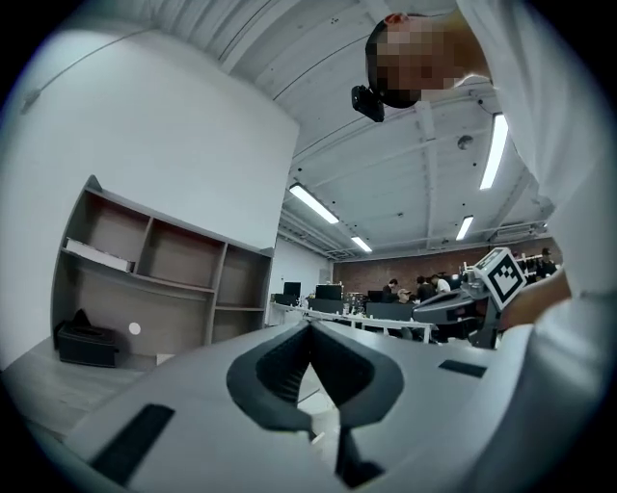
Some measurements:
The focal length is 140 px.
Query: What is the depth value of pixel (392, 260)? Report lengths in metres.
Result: Close to 4.868 m.
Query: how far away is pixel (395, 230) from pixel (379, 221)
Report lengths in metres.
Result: About 0.761 m, straight-line.
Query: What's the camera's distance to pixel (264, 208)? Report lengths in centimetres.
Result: Close to 92.7 cm.
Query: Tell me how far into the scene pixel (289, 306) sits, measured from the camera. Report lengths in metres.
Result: That's 3.473 m.
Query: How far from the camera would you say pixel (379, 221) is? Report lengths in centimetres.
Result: Somewhere near 339.7 cm.
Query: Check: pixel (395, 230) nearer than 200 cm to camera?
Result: no
